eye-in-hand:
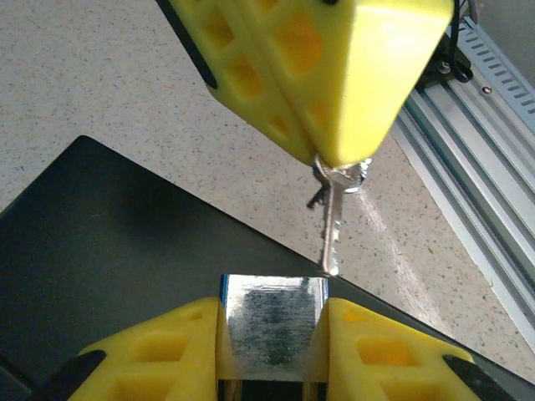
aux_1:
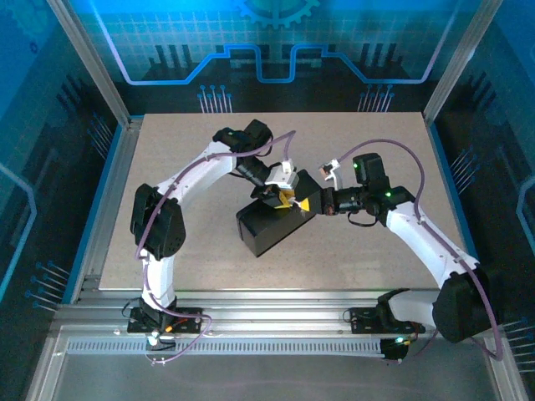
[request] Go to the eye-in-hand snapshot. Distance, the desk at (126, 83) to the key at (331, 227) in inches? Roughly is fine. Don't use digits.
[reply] fourteen inches
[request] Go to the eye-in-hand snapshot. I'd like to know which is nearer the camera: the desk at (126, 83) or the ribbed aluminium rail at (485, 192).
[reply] the ribbed aluminium rail
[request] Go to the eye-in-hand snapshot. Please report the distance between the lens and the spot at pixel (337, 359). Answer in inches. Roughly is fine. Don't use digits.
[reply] three inches
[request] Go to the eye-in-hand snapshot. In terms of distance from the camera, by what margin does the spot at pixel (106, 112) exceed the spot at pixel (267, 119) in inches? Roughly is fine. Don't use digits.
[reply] ten inches
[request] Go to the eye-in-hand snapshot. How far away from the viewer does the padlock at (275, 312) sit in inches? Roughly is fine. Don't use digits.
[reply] three inches
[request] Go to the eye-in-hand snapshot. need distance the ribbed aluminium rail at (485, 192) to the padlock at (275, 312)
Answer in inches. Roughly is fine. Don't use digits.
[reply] twelve inches
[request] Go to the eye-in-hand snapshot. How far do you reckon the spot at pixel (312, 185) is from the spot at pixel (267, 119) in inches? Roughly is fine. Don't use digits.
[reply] nine inches
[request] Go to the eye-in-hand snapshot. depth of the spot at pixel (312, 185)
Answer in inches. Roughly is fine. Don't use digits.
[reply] twelve inches
